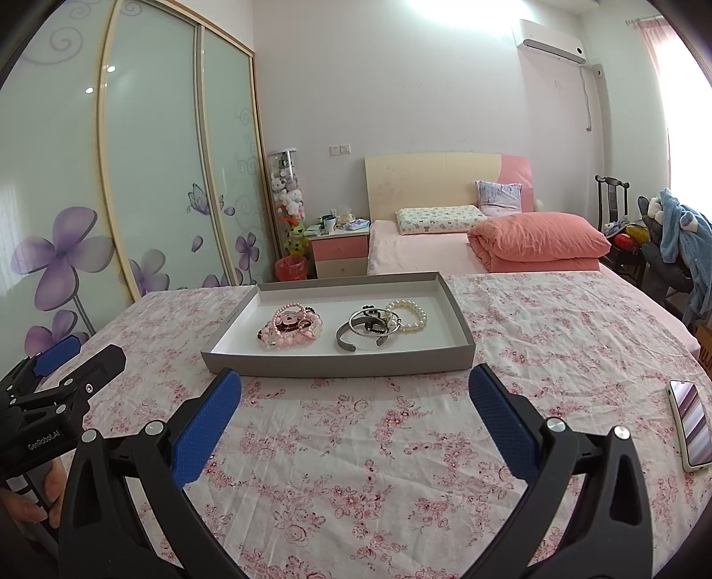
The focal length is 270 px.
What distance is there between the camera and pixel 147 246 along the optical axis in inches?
38.69

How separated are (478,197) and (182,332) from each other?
2260 mm

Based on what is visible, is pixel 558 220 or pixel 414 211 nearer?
pixel 558 220

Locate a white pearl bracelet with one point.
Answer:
(411,316)

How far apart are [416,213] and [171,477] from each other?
6.884 feet

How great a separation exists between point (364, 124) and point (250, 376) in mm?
2257

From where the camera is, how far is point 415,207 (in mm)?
2183

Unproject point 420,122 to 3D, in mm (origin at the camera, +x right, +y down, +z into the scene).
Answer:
(544, -1395, 1945)

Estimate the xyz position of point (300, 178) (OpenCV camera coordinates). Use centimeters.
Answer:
(-48.1, -97.1, 223.7)

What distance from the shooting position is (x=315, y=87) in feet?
6.130

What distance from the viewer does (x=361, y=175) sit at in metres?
2.190

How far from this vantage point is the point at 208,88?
1.239 meters

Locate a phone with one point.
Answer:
(689, 422)

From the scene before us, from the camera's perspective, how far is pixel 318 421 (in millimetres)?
244

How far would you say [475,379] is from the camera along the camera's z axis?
10.1 centimetres

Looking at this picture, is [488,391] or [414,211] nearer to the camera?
[488,391]

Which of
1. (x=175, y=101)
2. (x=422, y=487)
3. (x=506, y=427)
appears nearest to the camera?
(x=506, y=427)

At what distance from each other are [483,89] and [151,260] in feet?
8.904

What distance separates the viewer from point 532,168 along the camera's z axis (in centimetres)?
197.4

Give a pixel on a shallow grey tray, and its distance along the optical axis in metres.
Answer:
(337, 363), 0.283 metres
